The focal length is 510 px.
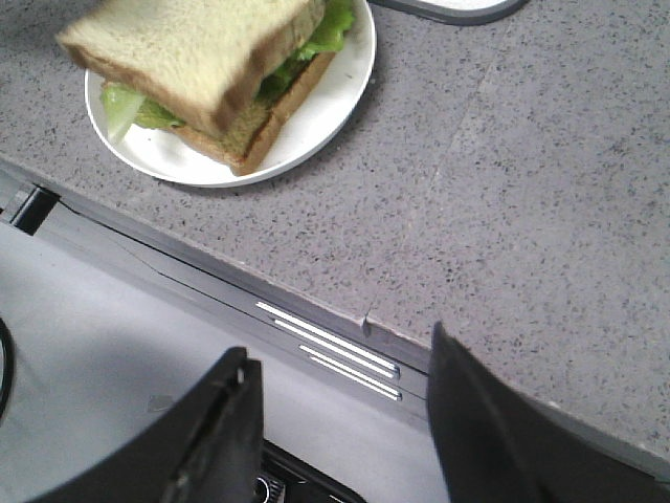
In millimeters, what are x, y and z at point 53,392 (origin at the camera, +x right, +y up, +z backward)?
(-645, -355, -1207)

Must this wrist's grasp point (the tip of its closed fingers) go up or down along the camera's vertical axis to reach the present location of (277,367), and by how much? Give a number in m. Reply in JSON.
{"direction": "down", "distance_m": 0.254}

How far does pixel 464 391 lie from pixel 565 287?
0.196 meters

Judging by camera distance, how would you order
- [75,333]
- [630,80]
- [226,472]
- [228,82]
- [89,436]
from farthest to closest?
[75,333] > [89,436] > [630,80] > [228,82] > [226,472]

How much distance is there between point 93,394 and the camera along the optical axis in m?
1.189

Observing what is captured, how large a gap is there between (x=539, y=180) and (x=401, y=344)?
0.118 metres

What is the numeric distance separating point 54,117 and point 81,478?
340 millimetres

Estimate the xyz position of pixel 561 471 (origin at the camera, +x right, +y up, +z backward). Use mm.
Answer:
(29, -29, -66)

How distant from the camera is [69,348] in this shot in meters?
1.240

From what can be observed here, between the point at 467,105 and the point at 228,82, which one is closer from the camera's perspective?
the point at 228,82

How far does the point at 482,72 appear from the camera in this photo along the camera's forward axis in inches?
12.51

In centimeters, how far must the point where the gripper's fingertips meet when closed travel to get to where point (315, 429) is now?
105.0

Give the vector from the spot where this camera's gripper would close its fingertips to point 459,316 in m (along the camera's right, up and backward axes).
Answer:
(0.062, -0.008, -0.146)

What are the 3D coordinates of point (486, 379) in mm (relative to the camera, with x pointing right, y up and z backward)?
(27, -25, -92)

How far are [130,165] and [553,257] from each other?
24.3 centimetres

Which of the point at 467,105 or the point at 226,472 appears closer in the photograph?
the point at 226,472

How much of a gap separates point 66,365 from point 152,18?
1.161 meters

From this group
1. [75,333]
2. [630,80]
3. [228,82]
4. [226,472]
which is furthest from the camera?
[75,333]

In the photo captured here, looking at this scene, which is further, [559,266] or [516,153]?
[516,153]

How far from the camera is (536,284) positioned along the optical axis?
0.866 feet

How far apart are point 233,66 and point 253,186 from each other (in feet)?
0.252

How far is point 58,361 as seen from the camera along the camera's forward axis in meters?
1.235

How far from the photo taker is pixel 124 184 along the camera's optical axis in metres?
0.320

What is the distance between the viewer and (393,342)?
0.930 ft

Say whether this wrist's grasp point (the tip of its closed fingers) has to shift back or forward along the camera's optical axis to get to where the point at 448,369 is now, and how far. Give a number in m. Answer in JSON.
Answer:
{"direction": "back", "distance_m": 0.019}

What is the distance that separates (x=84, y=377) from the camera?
120.8 cm

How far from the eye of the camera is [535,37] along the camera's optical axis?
12.70 inches
